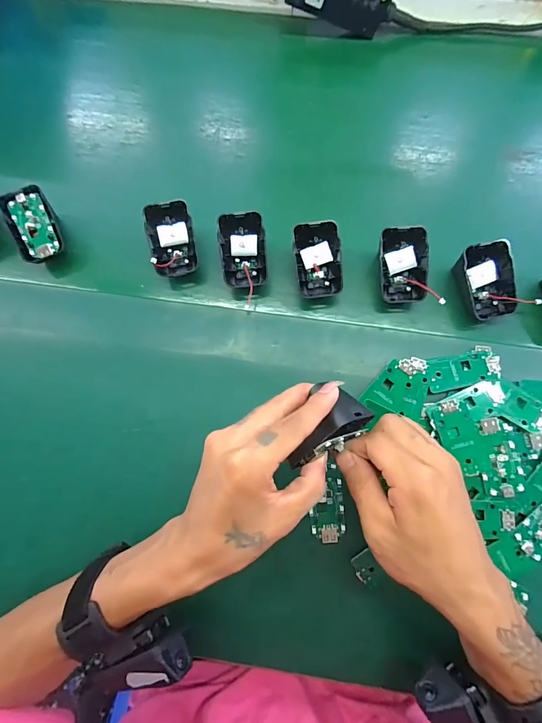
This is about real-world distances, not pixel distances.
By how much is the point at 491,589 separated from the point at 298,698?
229 millimetres

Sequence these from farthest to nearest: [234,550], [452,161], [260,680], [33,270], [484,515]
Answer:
1. [452,161]
2. [33,270]
3. [260,680]
4. [484,515]
5. [234,550]

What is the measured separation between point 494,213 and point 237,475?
41.3 centimetres

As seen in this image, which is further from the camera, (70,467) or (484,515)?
(70,467)

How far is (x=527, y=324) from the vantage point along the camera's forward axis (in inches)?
13.93

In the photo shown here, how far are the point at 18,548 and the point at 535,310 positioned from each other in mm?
534

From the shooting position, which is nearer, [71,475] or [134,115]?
[71,475]

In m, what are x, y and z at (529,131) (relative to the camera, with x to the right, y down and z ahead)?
(0.303, -0.269, 0.427)

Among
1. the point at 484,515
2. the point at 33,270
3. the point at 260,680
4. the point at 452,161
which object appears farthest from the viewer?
the point at 452,161

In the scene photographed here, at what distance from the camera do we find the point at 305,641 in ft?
1.00

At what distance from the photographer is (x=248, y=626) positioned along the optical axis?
30.7 centimetres

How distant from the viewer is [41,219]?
0.37 metres

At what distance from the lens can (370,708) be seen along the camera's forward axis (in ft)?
1.16

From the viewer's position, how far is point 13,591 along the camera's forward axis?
0.33m

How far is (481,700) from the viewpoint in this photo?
0.24 meters

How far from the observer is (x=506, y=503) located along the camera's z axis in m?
0.30

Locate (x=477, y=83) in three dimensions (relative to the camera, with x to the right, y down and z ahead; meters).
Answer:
(0.263, -0.353, 0.464)

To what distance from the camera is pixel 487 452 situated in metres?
0.31

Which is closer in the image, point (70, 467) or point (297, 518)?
point (297, 518)

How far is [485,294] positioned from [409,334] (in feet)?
0.27

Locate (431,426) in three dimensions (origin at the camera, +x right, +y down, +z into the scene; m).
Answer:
(0.142, 0.057, 0.323)

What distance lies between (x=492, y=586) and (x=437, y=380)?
0.527 ft

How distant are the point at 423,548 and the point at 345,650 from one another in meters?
0.15
